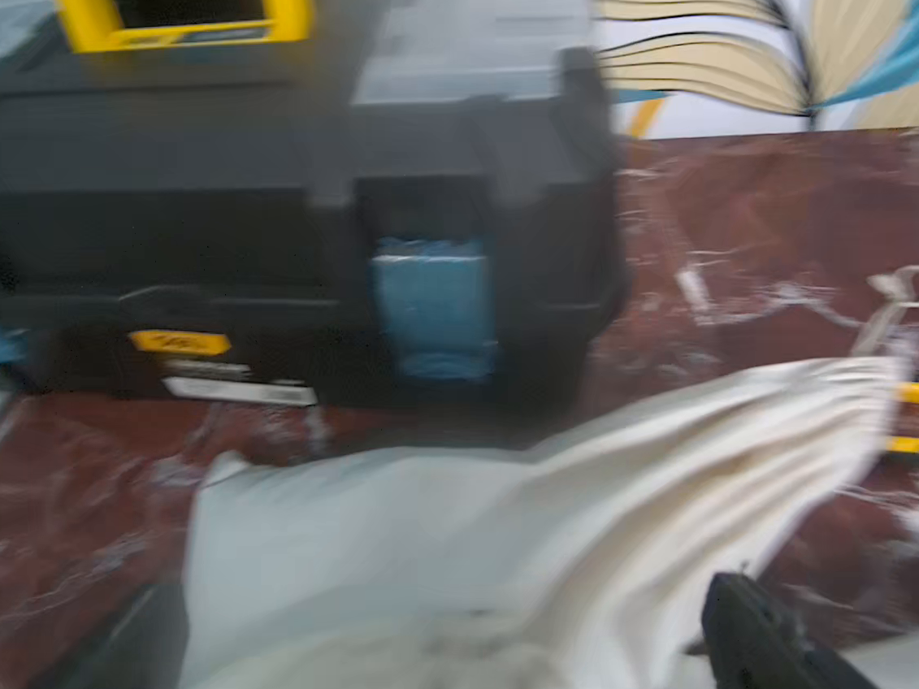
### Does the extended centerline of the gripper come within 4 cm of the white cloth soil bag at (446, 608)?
no

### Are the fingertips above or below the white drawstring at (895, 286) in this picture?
In the picture, the fingertips are below the white drawstring at (895, 286).

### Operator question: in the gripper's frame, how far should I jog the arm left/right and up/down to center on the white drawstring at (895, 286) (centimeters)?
It's 29.7 cm to the right and 7.2 cm down in the gripper's frame.

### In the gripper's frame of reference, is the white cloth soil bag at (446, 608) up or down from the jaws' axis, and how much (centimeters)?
Shift 8.1 cm down.

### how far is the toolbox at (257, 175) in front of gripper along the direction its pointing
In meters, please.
I'd say 0.145 m.

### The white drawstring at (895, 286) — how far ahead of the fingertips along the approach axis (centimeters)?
Approximately 25.7 cm.

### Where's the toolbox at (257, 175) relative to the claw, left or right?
Left, as far as I can tell.

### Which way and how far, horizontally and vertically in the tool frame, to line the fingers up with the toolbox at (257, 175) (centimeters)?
The in-plane displacement from the gripper axis to the toolbox at (257, 175) amounts to 7.2 cm to the left and 2.9 cm up.

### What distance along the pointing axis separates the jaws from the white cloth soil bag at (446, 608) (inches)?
2.1 in or so.

